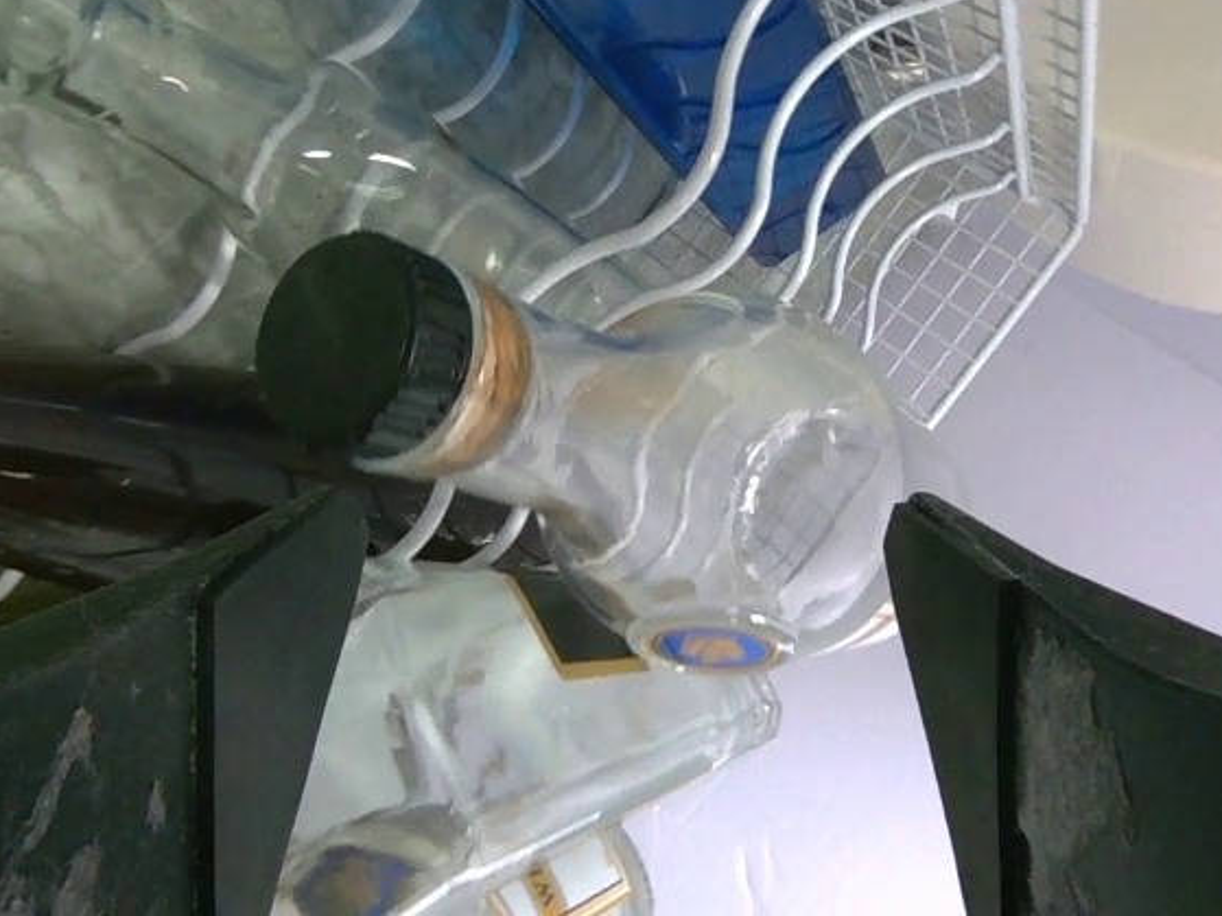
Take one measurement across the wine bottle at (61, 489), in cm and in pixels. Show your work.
Real size: about 5.3 cm
Opposite edges: (51, 577), (78, 351)
Size in pixels = sqrt((78 - 51)^2 + (577 - 351)^2) = 228 px
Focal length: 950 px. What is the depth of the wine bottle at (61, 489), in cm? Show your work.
Depth = focal length * real size / size in pixels = 950 * 5.3 / 228 = 22.1 cm
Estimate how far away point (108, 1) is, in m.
0.17
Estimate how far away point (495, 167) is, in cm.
31.7
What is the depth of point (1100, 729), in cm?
7.8
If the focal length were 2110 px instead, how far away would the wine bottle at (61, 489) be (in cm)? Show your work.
Depth = focal length * real size / size in pixels = 2110 * 5.3 / 228 = 49.0 cm
